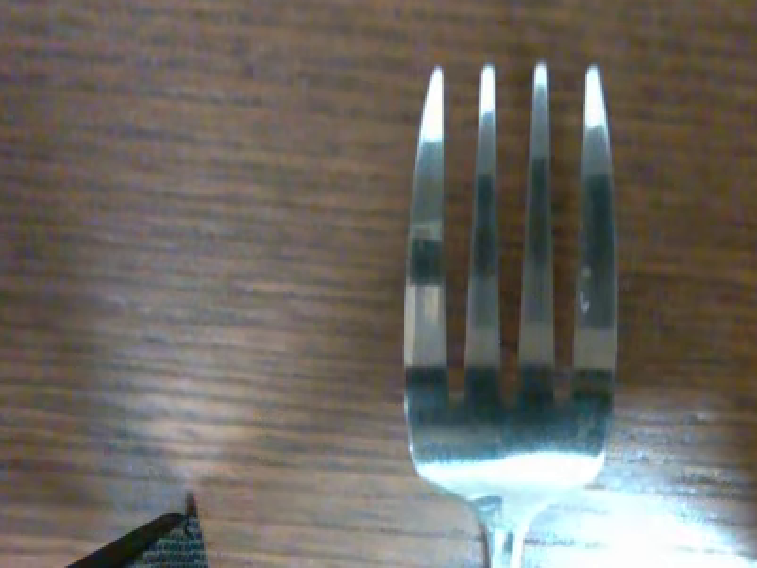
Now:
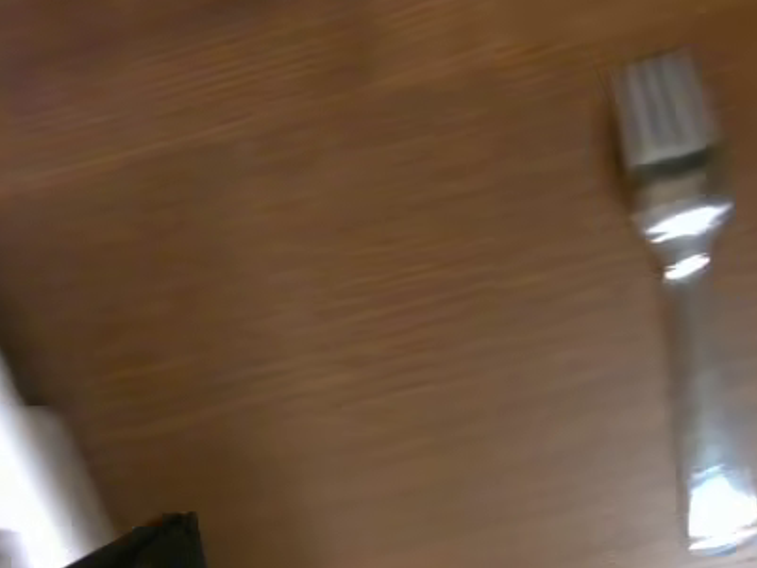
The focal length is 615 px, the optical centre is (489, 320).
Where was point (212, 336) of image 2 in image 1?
[28, 418]
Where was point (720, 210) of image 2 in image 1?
out of view
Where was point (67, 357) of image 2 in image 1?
out of view
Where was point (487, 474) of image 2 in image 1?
out of view
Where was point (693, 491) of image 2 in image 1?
out of view
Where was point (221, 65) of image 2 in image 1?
out of view
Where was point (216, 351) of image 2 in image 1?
[30, 452]
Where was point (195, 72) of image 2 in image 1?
out of view
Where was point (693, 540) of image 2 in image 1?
out of view
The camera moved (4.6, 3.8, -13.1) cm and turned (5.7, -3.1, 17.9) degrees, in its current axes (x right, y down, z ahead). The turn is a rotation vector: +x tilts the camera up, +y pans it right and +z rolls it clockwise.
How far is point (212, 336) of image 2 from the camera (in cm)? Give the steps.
Same point in image 1: (28, 418)
Lens distortion: small
With the camera's turn undone = (28, 418) rotated by (-5.7, 3.1, -17.9) degrees = (125, 609)
Parallax in y = 609 - 336 = 273 px
Pixels from centre = 609 - 320 = 289 px
Depth = (focal length * move down - pixels from centre * move ahead) / parallax = (615 * 3.8 - 289 * (-13.1)) / 273 = (2337 - (-3785.9)) / 273 = 6122.9 / 273 = 22.4 cm
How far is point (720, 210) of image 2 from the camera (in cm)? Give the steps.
Same point in image 1: out of view, so can't triangulate
Depth by eye: about 21.7 cm
